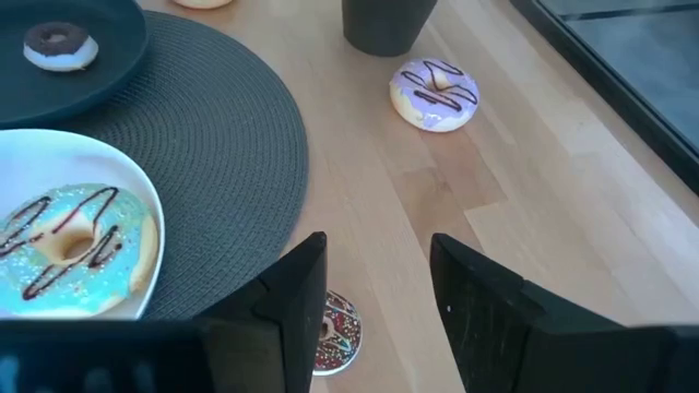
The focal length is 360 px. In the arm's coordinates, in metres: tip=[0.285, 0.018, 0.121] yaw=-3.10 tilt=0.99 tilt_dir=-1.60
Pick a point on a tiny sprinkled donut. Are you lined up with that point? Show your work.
Tiny sprinkled donut: pixel (334, 328)
Where the gripper would land if lowered straight down: (345, 347)
Error right in the picture: about -0.007 m
Error up in the picture: about 0.011 m
Picture right, in the arm's axes = (cos(yaw), sin(yaw)) = (cos(-3.10), sin(-3.10)) = (-0.999, -0.042)
Picture up, in the arm's axes = (-sin(yaw), cos(yaw)) = (0.042, -0.999)
Move = error right * picture right + error up * picture up = -0.007 * (-0.999, -0.042) + 0.011 * (0.042, -0.999) = (0.007, -0.011) m
New position = tip + move = (0.285, 0.018) + (0.007, -0.011) = (0.292, 0.007) m
Distance to move = sqrt(0.007^2 + (-0.011)^2) = 0.013 m
Lined up (within 0.02 m)? 0.013 < 0.02, so yes
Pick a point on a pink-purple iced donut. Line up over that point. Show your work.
Pink-purple iced donut: pixel (436, 93)
Where the gripper would land if lowered straight down: (345, 347)
Error right in the picture: about 0.078 m
Error up in the picture: about 0.212 m
Picture right, in the arm's axes = (cos(yaw), sin(yaw)) = (cos(-3.10), sin(-3.10)) = (-0.999, -0.042)
Picture up, in the arm's axes = (-sin(yaw), cos(yaw)) = (0.042, -0.999)
Move = error right * picture right + error up * picture up = 0.078 * (-0.999, -0.042) + 0.212 * (0.042, -0.999) = (-0.069, -0.215) m
New position = tip + move = (0.285, 0.018) + (-0.069, -0.215) = (0.216, -0.197) m
Distance to move = sqrt((-0.069)^2 + (-0.215)^2) = 0.226 m
Lined up before the move (within 0.02 m)? 0.226 >= 0.02, so no
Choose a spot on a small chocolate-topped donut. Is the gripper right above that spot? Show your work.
Small chocolate-topped donut: pixel (60, 44)
Where the gripper would land if lowered straight down: (345, 347)
Error right in the picture: about -0.243 m
Error up in the picture: about 0.224 m
Picture right, in the arm's axes = (cos(yaw), sin(yaw)) = (cos(-3.10), sin(-3.10)) = (-0.999, -0.042)
Picture up, in the arm's axes = (-sin(yaw), cos(yaw)) = (0.042, -0.999)
Move = error right * picture right + error up * picture up = -0.243 * (-0.999, -0.042) + 0.224 * (0.042, -0.999) = (0.252, -0.214) m
New position = tip + move = (0.285, 0.018) + (0.252, -0.214) = (0.537, -0.196) m
Distance to move = sqrt(0.252^2 + (-0.214)^2) = 0.331 m
Lined up (within 0.02 m)? 0.331 >= 0.02, so no
